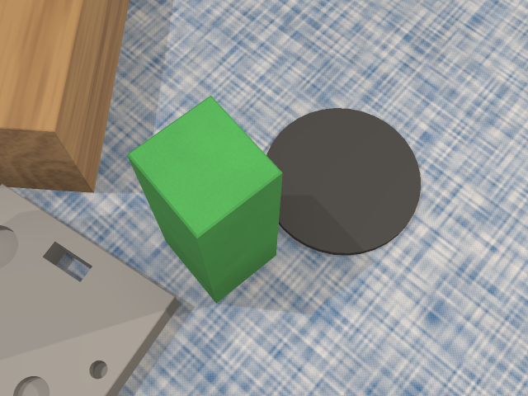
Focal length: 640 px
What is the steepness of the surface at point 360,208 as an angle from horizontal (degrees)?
0 degrees.

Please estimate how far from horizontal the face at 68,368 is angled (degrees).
0 degrees.

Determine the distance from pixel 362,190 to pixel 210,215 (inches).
5.4 inches.

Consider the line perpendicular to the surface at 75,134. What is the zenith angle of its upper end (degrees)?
90 degrees.

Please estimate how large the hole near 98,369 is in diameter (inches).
0.3 inches.

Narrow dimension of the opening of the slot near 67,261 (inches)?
0.4 inches.

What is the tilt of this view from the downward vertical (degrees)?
22 degrees.

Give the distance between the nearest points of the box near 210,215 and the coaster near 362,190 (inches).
0.5 inches.

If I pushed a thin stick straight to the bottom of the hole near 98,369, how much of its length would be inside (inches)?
0.4 inches.

